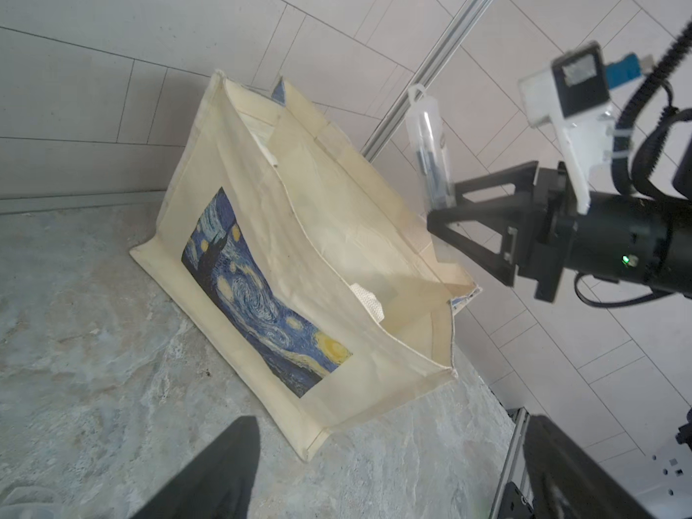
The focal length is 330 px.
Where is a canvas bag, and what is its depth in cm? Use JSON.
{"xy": [288, 251], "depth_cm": 29.9}
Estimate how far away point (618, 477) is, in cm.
71.4
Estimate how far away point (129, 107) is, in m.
0.428
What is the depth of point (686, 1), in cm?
54.5
